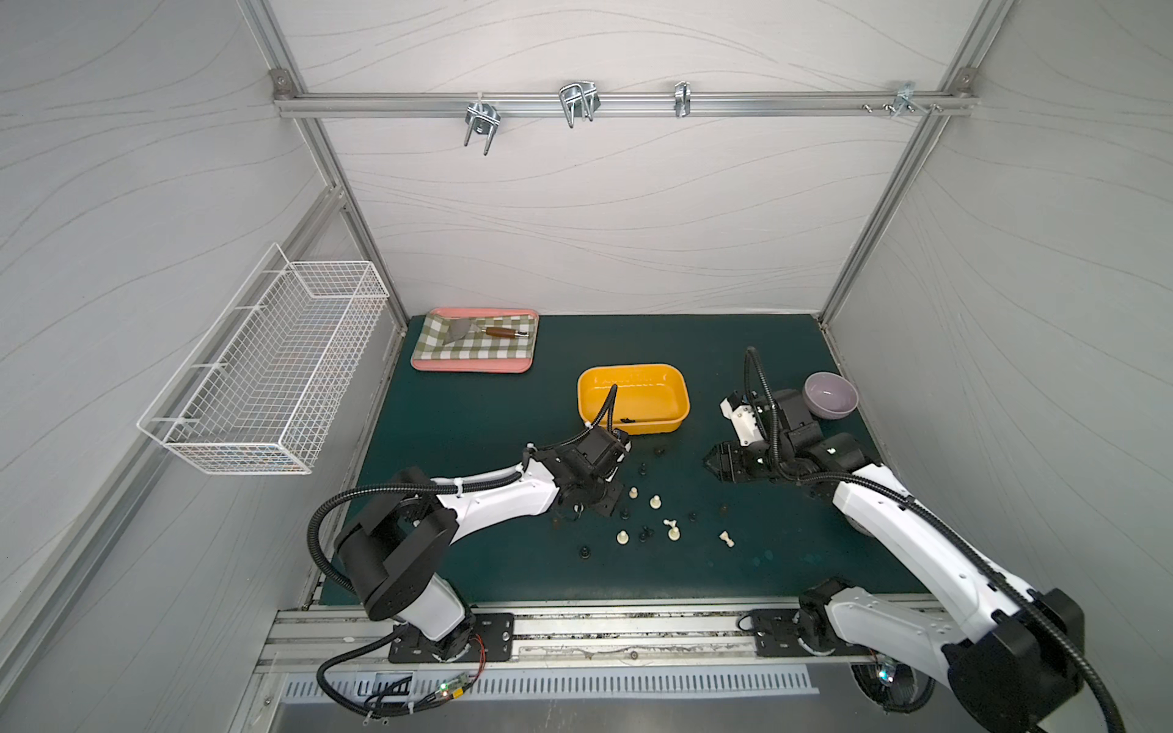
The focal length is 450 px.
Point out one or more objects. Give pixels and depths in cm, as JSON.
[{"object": "purple bowl", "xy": [826, 395], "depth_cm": 104.9}, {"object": "green checkered cloth", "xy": [475, 343], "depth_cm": 117.3}, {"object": "pink tray", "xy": [450, 365], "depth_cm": 112.9}, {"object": "wooden handled spatula", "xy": [458, 327], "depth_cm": 120.7}]
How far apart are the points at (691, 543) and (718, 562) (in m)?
0.06
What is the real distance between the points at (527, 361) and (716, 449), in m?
0.57
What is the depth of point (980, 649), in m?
0.41
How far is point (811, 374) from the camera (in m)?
1.03
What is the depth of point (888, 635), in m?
0.55
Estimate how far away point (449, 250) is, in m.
1.07
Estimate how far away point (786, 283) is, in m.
1.18
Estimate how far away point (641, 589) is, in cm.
80.3
